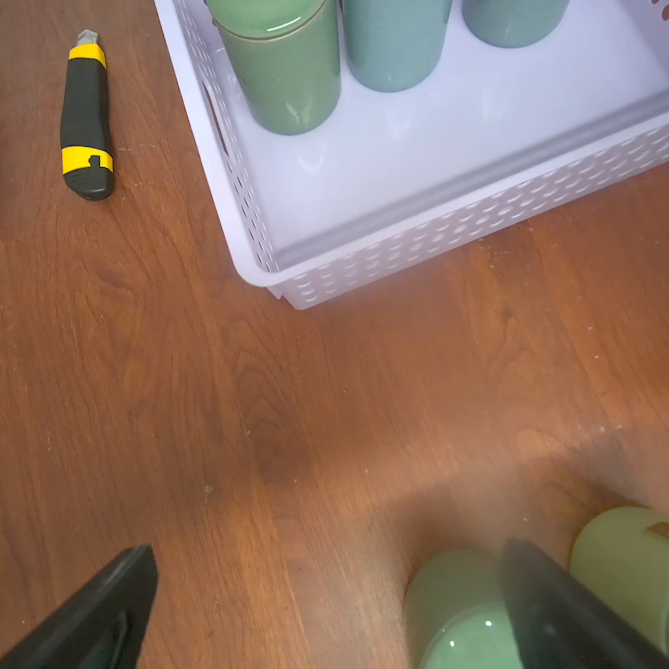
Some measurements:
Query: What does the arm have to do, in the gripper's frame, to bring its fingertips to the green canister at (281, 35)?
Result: left 30 mm / up 139 mm / forward 216 mm
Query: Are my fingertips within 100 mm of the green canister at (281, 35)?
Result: no
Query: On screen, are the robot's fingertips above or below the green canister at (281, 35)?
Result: below
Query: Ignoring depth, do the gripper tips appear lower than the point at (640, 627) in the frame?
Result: no
